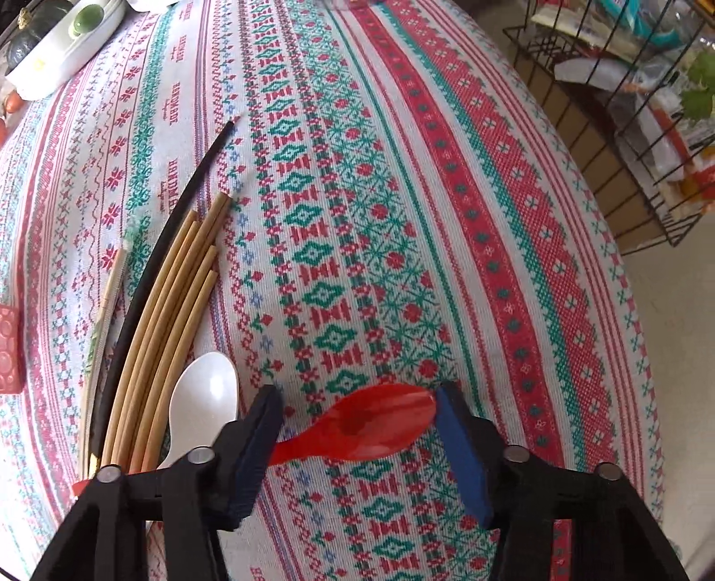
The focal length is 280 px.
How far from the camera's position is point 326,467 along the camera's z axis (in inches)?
4.79

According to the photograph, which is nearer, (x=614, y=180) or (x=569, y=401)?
(x=569, y=401)

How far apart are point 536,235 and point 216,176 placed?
154 mm

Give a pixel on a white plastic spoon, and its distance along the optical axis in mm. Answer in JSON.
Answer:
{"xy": [206, 393], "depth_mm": 120}

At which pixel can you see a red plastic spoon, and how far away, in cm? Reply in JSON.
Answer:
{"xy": [380, 427], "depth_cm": 11.6}

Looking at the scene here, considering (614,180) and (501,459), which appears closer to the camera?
(501,459)

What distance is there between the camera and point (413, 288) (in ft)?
0.427

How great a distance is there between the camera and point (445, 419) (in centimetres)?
10.3

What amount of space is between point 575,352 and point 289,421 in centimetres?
12.2

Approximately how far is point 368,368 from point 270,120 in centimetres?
13.4

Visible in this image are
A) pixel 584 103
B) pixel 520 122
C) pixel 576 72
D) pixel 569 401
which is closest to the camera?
pixel 569 401

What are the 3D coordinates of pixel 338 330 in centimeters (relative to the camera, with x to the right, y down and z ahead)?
(-0.8, 1.2, 13.1)

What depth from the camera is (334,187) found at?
0.142m

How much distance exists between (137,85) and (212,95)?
0.095 meters

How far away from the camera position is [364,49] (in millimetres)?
156

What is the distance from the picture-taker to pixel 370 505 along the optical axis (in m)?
0.116

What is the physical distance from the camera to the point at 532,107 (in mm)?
139

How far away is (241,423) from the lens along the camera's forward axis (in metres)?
0.088

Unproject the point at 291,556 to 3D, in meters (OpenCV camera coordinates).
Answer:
(-0.031, 0.115, 0.114)
